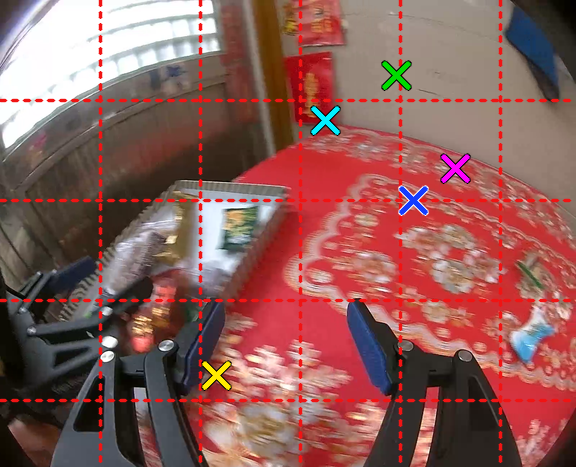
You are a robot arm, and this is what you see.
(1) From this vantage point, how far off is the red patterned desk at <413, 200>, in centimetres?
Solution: 31.0
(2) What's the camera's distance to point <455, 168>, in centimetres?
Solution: 38.4
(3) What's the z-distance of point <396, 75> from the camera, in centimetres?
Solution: 42.4
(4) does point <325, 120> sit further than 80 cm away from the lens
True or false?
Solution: false
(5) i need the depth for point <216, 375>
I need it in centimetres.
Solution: 16.8
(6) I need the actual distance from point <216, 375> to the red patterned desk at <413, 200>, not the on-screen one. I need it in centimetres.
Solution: 35.6
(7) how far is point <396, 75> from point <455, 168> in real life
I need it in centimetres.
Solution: 30.8
